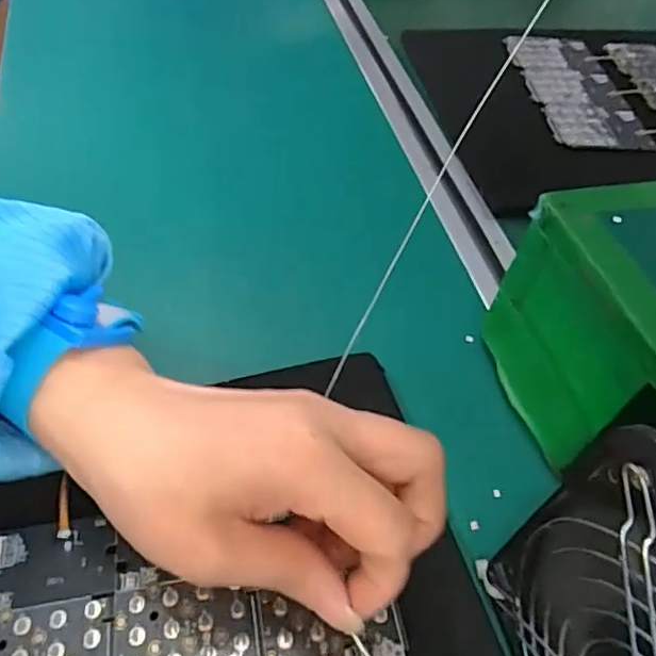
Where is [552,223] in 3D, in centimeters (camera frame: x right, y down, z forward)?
(9.9, -4.8, 27.1)

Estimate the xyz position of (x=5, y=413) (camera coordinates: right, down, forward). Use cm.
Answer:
(-12.4, 3.2, 23.3)

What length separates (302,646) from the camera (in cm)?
24.9

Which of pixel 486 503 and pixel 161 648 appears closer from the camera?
pixel 161 648

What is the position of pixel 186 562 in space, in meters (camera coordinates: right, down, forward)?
(-0.046, 0.075, 0.203)

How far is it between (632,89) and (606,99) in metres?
0.03

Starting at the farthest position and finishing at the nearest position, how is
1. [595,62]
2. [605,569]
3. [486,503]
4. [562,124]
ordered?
[595,62] > [562,124] > [486,503] > [605,569]

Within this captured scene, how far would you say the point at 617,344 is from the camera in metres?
0.24

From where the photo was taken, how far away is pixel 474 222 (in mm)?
424

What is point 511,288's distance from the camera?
31.5 cm

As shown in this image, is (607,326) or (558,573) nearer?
(558,573)

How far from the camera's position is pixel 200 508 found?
0.20 metres

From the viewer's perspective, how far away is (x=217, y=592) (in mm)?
257

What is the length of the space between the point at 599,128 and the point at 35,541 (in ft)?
1.52

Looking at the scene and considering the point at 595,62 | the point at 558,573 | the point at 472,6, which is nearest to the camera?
the point at 558,573

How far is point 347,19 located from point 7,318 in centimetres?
50.5

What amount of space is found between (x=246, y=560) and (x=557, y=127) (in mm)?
405

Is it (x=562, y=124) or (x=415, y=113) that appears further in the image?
(x=415, y=113)

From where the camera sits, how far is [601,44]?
547 mm

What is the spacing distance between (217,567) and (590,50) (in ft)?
1.78

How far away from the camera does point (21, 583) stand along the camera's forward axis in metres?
0.25

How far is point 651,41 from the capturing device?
559mm

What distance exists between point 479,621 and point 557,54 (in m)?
0.48
